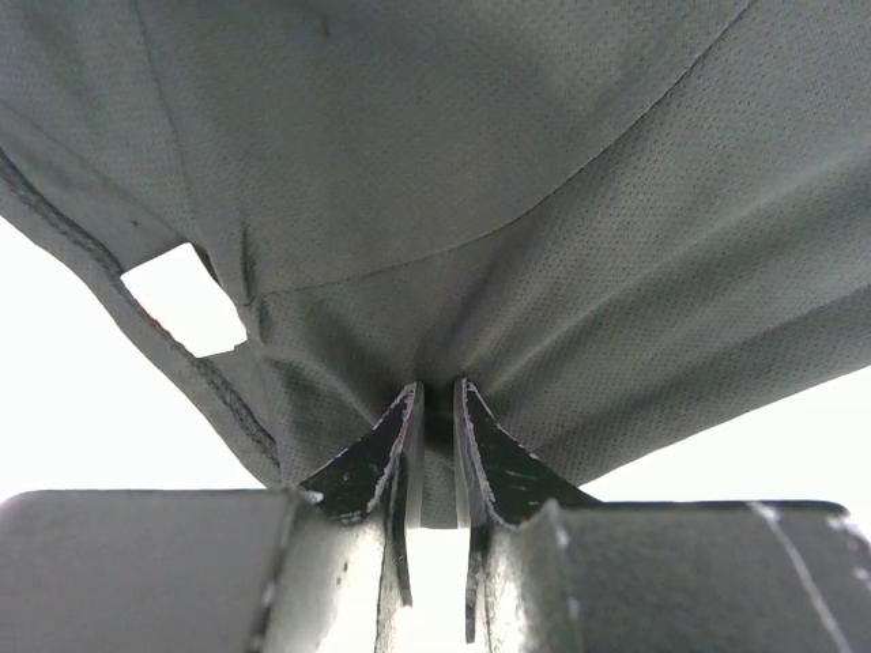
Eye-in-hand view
Query: Is the black cloth seen at x=594, y=207 within a radius of 50 mm around the gripper fingertips? Reply YES or NO.
Result: NO.
